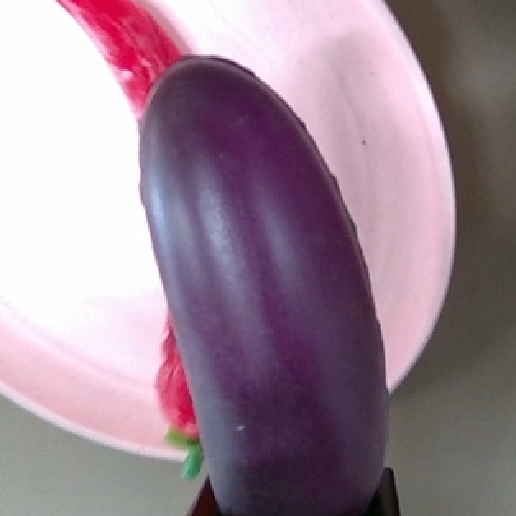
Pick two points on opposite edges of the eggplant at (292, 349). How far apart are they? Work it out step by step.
Real span ≈ 3.9 cm
Edge pixels: (185, 367), (379, 335)
Span in the image = sqrt((379 - 185)^2 + (367 - 335)^2) = 197 px
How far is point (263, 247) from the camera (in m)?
0.112
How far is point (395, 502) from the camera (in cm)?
14.2
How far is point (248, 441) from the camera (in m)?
0.128
